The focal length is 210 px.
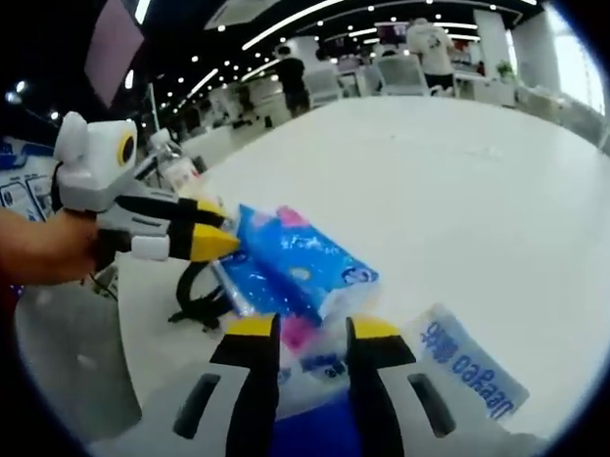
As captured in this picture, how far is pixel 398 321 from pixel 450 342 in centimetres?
4.6

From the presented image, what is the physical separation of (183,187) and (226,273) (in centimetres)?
18.1

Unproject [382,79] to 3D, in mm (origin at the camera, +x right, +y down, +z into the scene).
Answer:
(699, -1365, 1451)

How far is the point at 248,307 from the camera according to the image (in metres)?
0.153

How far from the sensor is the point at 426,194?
218 mm

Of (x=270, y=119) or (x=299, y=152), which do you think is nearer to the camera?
(x=299, y=152)

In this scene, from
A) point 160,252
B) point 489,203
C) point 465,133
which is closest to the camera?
point 160,252

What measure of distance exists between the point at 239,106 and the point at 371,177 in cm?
537.9

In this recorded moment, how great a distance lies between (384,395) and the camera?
1.84 inches

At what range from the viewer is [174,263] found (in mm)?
273

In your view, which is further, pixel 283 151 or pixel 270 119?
pixel 270 119

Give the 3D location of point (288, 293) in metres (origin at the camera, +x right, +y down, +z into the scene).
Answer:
(-0.012, 0.047, 0.146)

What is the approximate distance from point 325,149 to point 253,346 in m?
0.409

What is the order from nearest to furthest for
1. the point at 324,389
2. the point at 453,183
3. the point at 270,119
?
1. the point at 324,389
2. the point at 453,183
3. the point at 270,119

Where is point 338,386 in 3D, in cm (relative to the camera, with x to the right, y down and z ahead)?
(2.0, 9.9, 10.2)

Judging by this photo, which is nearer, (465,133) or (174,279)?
(174,279)

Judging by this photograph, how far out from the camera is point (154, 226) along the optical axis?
0.129 m

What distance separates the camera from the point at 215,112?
13.940 ft

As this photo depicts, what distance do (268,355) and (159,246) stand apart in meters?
0.111

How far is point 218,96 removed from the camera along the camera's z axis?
13.455 ft

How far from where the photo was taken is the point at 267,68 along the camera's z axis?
396.4 cm

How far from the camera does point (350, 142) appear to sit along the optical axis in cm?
41.0

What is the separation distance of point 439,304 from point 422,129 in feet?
1.327
